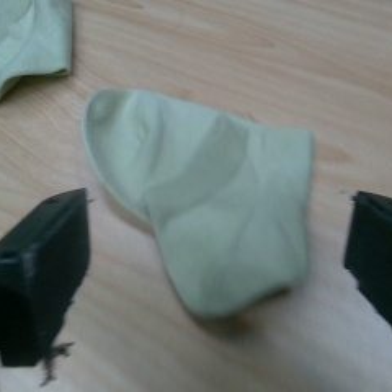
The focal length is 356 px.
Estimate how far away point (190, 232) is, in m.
0.16
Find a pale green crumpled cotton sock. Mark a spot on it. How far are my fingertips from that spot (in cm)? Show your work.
Where the fingertips would meet: at (210, 216), depth ≈ 11.2 cm
Pale green crumpled cotton sock: at (212, 214), depth ≈ 16.7 cm
Forward = object depth - fingertip depth = 16.7 - 11.2 = 5.5 cm
Right of the fingertips ≈ 0.6 cm
Down from the fingertips ≈ 0.2 cm
Distance = √(forward² + right² + down²) = √(5.5² + 0.6² + 0.2²) = 5.5 cm
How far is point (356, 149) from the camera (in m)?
0.18
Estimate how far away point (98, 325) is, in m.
0.14
